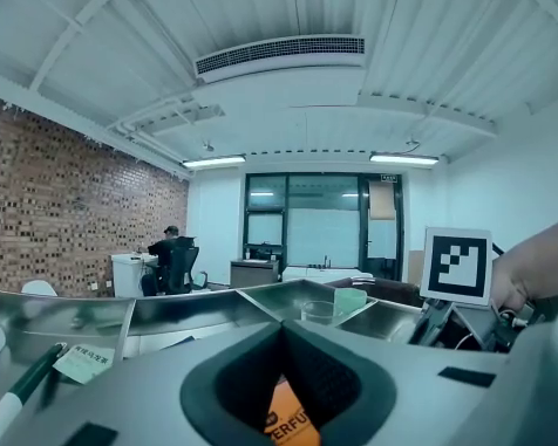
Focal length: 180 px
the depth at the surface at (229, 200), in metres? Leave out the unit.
4.75
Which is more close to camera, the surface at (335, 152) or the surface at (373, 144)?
surface at (373, 144)
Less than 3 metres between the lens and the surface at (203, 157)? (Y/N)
N
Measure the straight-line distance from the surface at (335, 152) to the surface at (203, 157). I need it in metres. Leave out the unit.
3.45
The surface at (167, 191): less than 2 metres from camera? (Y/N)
N
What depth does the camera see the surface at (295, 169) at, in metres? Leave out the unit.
4.70
